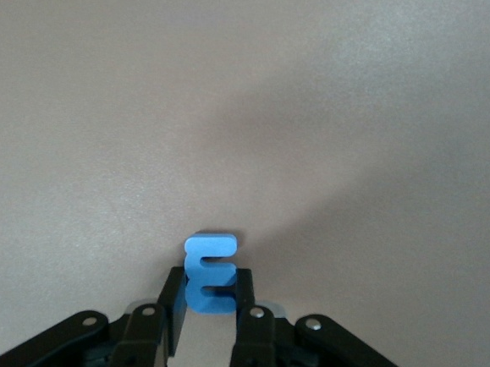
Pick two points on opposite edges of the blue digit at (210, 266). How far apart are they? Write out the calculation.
Real size ≈ 3.5 cm
Opposite edges: (210, 234), (210, 313)
Size in pixels = 313 − 234 = 79 px
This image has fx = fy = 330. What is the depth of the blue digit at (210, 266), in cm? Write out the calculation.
Distance from the camera = focal length × real size ÷ size in pixels = 330 × 3.5 ÷ 79 = 14.6 cm
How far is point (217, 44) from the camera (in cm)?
16.0
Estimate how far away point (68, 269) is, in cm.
16.8
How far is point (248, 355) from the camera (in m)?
0.088
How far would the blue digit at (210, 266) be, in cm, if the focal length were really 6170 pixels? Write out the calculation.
Distance from the camera = focal length × real size ÷ size in pixels = 6170 × 3.5 ÷ 79 = 273.4 cm
